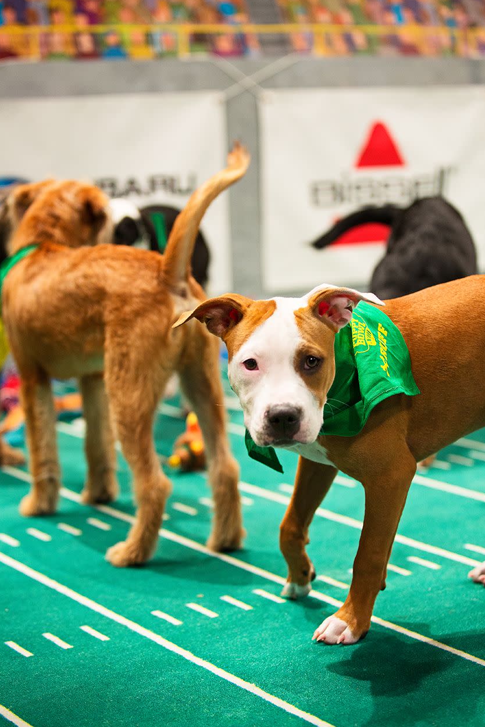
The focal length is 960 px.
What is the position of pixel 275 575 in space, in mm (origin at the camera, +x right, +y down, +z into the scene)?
(121, 771, 3509)

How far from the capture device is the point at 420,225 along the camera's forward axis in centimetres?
497

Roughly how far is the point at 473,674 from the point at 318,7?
1012 cm

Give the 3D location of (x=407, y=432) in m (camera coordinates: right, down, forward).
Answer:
(0.48, 0.20, 2.78)

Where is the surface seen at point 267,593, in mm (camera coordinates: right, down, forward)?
(85, 792, 3333)

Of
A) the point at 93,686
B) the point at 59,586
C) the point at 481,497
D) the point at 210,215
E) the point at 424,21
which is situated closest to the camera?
the point at 93,686

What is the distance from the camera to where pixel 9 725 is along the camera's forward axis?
2.47 metres

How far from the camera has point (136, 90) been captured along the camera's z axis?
726 cm

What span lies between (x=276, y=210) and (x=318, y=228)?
14.9 inches

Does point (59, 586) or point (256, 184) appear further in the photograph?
point (256, 184)

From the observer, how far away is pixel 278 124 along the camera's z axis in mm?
7568

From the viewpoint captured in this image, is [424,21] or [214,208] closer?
[214,208]

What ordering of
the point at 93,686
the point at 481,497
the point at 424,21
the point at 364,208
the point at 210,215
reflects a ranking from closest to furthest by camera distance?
the point at 93,686, the point at 481,497, the point at 364,208, the point at 210,215, the point at 424,21

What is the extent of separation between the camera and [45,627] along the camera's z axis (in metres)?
3.13

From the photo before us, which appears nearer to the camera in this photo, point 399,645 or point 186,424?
point 399,645

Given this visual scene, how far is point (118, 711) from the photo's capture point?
8.27 ft

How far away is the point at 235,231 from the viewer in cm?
752

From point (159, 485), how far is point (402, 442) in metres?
1.26

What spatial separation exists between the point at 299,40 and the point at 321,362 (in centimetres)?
848

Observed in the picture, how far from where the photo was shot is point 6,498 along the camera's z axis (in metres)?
4.63

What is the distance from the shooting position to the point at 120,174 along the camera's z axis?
721 cm

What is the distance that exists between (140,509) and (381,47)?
26.3ft

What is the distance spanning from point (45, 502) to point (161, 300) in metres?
1.25
